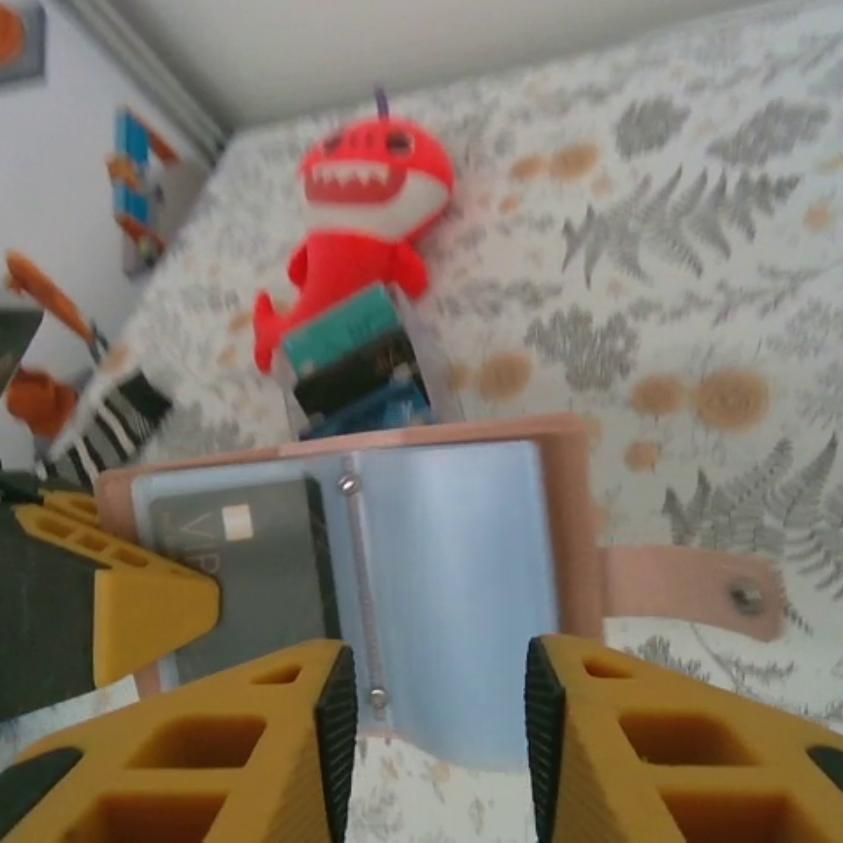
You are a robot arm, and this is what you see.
Q: Laying a cloth over one half of the frame, right or left, which half leaves the dark grey card located at x=243, y=562 covered?
A: left
Q: Does dragging the dark grey card located at x=243, y=562 leftward take it away from the middle of the image?
A: yes
